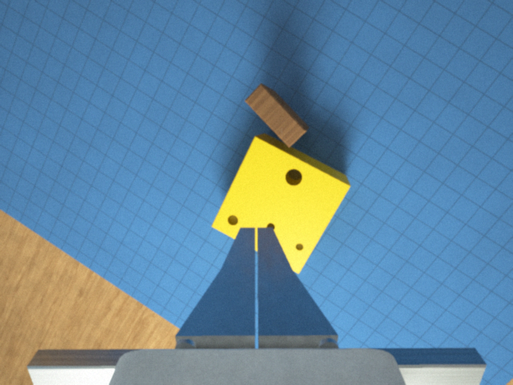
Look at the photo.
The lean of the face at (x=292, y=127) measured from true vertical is 90°.
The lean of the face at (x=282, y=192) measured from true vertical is 90°.
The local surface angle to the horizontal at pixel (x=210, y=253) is 0°.
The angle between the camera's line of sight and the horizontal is 74°.
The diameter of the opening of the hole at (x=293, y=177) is 1 cm.
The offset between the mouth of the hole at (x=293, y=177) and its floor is 2 cm.
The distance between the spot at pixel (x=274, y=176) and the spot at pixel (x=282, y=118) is 4 cm.
